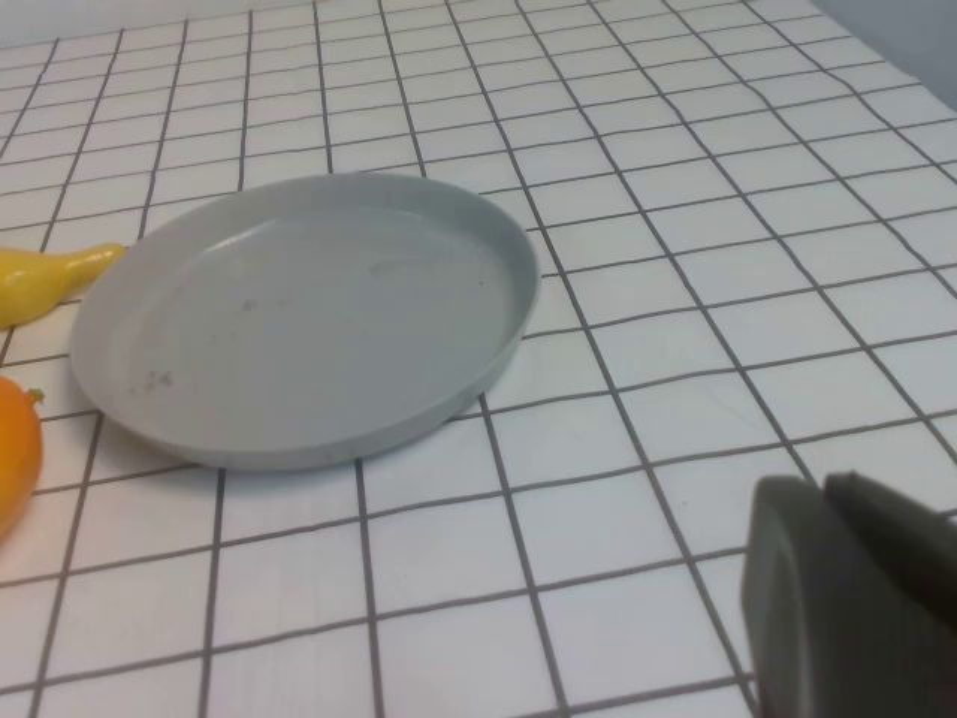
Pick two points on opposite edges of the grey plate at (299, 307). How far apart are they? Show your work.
True span: about 19.3 cm
Edges: (74, 370), (538, 277)
Span in pixels = sqrt((538 - 74)^2 + (370 - 277)^2) = 473 px
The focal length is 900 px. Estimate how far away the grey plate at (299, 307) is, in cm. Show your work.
Depth = focal length * true span / span in pixels = 900 * 19.3 / 473 = 36.7 cm
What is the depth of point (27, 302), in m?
0.414
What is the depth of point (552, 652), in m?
0.269
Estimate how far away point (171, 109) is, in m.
0.610
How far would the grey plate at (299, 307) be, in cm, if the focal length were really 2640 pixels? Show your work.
Depth = focal length * true span / span in pixels = 2640 * 19.3 / 473 = 107.7 cm
